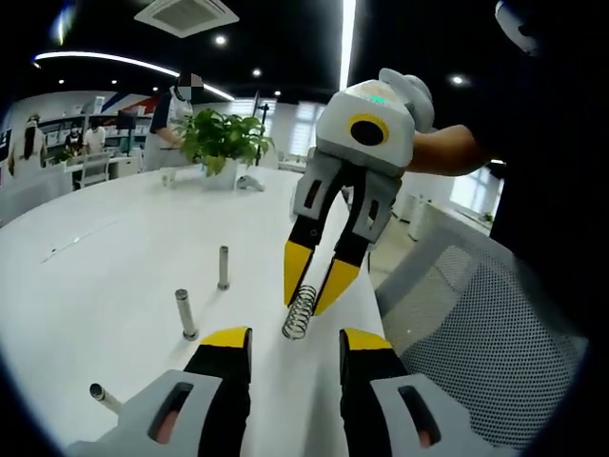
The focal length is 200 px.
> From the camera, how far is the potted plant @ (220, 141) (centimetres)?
64.9 centimetres
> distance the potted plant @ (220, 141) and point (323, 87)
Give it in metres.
4.193 metres
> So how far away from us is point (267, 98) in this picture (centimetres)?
426.7 centimetres
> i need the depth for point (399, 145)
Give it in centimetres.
11.5 centimetres
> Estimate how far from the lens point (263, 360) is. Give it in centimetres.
16.1 centimetres
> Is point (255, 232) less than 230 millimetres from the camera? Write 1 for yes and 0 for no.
0
